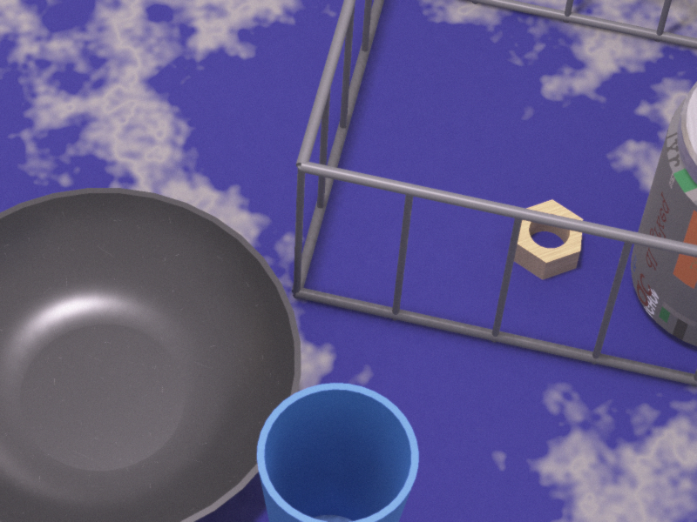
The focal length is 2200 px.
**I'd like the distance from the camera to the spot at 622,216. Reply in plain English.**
About 1109 mm.

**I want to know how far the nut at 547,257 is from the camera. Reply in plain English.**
About 1075 mm.

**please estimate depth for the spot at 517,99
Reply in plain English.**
Looks like 1143 mm.

